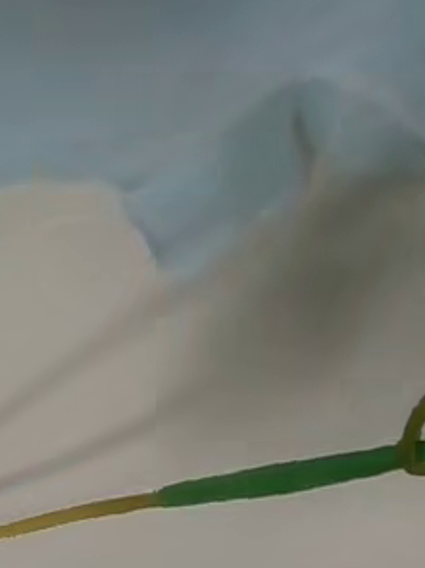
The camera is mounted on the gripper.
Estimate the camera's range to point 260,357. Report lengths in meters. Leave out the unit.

0.132

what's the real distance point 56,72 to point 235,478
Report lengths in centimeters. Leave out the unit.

9.3

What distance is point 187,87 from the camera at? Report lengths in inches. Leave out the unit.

3.9

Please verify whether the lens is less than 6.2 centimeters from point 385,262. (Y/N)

N

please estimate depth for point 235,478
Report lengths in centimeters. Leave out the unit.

15.7

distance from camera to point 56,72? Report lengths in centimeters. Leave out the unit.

9.9

